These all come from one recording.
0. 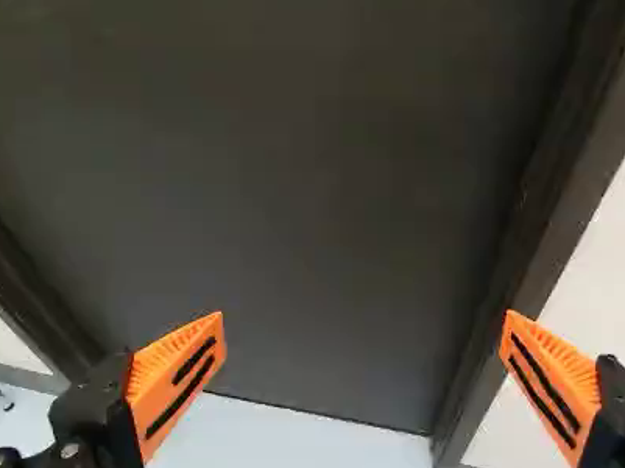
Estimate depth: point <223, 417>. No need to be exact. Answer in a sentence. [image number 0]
Point <223, 417> sits 99 centimeters from the camera.

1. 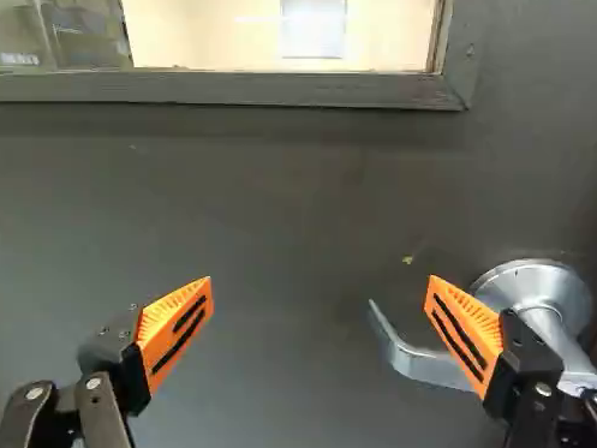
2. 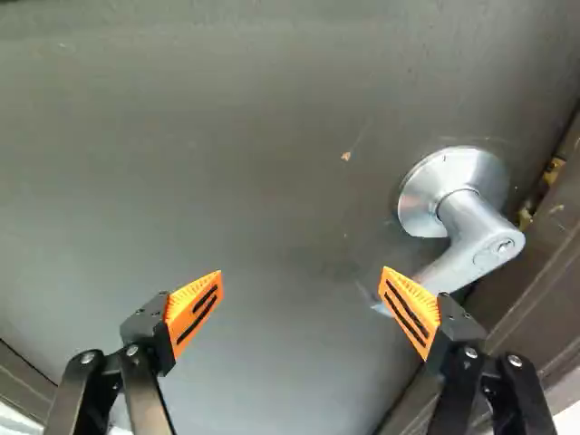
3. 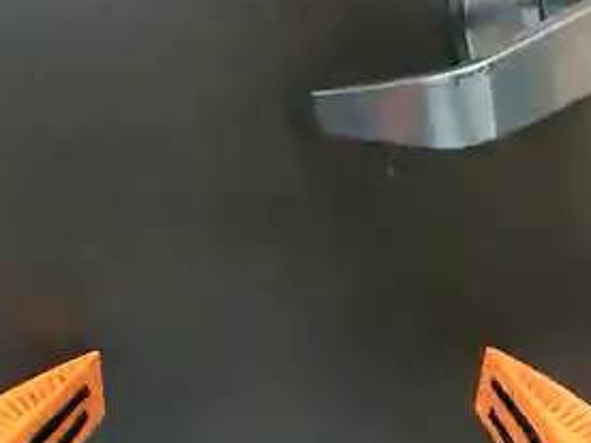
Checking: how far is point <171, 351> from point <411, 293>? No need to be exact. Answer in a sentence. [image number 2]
The Euclidean distance from point <171, 351> to point <411, 293> measures 15 centimeters.

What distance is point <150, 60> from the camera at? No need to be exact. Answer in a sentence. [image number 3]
From the lens, point <150, 60> is about 19 centimeters away.

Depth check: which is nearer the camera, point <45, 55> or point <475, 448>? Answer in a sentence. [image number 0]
Comparing how far point <45, 55> and point <475, 448> are from the camera, the nearer is point <45, 55>.

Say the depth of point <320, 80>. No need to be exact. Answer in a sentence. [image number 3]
The range from the camera to point <320, 80> is 21 centimeters.

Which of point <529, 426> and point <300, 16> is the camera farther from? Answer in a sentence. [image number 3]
Comparing point <300, 16> and point <529, 426>, the more distant object is point <300, 16>.

